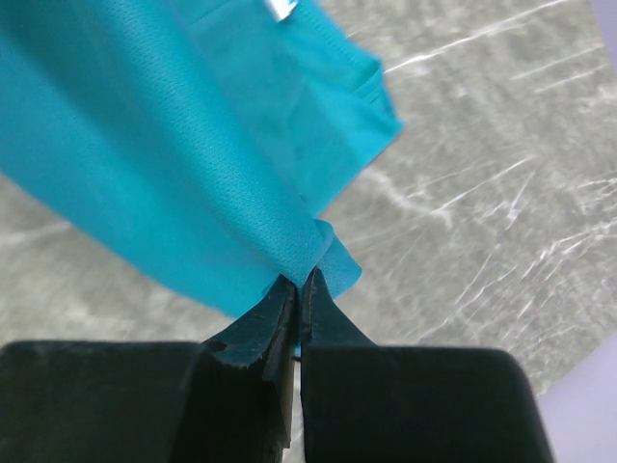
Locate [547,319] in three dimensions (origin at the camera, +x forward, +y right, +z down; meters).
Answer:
(0.379, 0.233, 0.091)

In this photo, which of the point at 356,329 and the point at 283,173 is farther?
the point at 283,173

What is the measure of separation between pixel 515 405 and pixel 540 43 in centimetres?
35.7

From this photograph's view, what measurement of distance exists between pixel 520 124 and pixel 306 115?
18.5 centimetres

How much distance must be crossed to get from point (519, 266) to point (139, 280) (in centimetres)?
32.7

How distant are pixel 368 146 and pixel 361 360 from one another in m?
0.266

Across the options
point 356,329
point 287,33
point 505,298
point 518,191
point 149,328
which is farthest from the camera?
point 505,298

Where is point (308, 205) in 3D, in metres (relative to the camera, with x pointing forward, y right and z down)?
(0.285, -0.006, -0.018)

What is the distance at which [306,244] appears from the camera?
0.135m

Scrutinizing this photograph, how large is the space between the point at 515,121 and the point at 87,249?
1.126 feet

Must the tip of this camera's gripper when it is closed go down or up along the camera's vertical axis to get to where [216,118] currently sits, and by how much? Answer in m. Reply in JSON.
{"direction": "up", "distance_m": 0.055}

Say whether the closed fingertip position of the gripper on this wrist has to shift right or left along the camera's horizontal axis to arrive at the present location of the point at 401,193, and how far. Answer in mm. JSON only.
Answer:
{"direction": "right", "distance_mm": 74}

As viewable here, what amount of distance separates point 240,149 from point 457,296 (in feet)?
0.915

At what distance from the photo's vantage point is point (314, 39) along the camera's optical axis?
25.7 cm

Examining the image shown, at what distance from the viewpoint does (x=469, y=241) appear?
332 mm

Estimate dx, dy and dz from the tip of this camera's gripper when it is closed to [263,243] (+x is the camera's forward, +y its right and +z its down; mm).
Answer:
(-20, -12, -14)

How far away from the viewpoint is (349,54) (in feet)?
0.869

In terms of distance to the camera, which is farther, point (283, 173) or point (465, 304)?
point (465, 304)

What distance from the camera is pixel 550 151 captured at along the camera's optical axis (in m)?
0.330

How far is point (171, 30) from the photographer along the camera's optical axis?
120 millimetres

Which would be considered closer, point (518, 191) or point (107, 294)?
point (107, 294)

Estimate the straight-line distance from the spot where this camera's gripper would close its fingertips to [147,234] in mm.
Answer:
126

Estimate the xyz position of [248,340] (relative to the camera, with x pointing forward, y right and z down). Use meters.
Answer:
(0.079, -0.014, 0.023)

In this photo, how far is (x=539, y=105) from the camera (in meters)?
0.316

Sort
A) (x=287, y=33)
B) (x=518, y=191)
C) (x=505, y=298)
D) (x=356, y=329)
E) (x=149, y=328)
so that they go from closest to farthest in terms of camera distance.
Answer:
1. (x=356, y=329)
2. (x=287, y=33)
3. (x=149, y=328)
4. (x=518, y=191)
5. (x=505, y=298)

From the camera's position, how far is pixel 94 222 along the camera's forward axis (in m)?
0.228

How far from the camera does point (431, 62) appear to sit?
0.930 feet
